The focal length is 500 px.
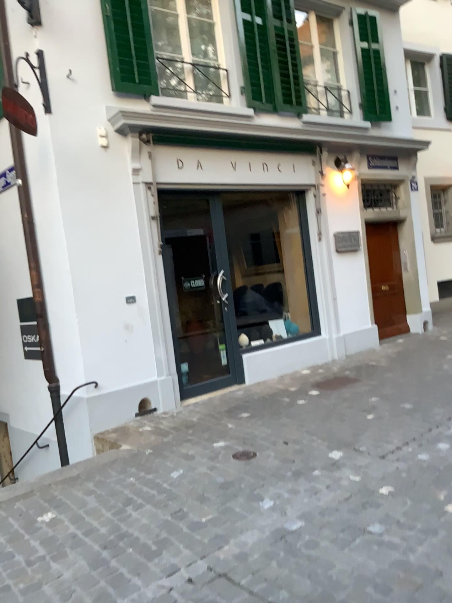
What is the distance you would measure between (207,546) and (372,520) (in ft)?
2.90

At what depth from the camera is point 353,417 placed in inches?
174

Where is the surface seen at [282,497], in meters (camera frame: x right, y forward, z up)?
(0.35, 3.10, -1.25)

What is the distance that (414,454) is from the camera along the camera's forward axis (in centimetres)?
346

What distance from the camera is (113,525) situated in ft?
9.75

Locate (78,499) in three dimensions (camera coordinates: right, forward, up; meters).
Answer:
(-0.98, 3.35, -1.36)

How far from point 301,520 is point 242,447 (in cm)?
124

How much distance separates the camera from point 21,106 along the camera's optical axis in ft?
13.7

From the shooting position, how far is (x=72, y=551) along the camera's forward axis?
8.99ft

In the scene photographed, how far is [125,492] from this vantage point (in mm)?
3389

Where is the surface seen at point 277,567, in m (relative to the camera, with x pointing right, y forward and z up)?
(0.25, 2.38, -1.29)

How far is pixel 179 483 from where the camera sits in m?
3.46

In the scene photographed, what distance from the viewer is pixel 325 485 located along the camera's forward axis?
10.5 ft

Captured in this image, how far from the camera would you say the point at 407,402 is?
15.0 ft
